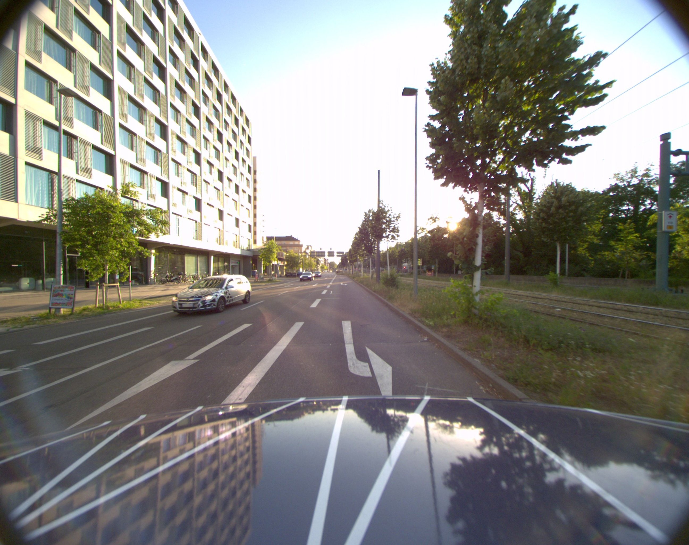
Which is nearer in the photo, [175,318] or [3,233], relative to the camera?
[175,318]

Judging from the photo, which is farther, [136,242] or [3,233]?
[3,233]

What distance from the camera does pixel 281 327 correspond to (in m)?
7.21

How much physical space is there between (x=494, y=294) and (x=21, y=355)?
694 inches

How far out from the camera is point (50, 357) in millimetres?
5229

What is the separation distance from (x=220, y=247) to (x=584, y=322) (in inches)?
1483

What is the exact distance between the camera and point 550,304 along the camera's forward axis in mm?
9992

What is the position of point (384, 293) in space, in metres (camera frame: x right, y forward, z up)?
(2.01, 12.67, -0.98)

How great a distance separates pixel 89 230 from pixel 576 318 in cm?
1783

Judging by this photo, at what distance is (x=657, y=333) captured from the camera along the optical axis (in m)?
5.66

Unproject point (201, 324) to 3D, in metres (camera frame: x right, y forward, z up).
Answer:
(-4.86, 8.13, -1.65)

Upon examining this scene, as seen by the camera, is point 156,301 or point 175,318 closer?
point 175,318

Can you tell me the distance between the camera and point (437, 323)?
6273 mm

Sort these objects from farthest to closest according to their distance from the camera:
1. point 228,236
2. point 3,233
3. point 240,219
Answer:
1. point 240,219
2. point 228,236
3. point 3,233

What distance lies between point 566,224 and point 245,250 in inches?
1714

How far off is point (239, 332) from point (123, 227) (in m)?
8.04

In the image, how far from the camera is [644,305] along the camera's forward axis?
938 centimetres

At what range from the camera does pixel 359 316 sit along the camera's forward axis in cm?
870

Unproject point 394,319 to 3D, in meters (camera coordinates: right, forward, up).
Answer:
(1.59, 7.96, -1.44)

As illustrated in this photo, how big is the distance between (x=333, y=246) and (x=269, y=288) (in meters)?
49.0

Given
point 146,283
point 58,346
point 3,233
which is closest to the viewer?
point 58,346

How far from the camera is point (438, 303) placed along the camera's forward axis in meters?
9.23

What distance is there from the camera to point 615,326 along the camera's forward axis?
638 cm
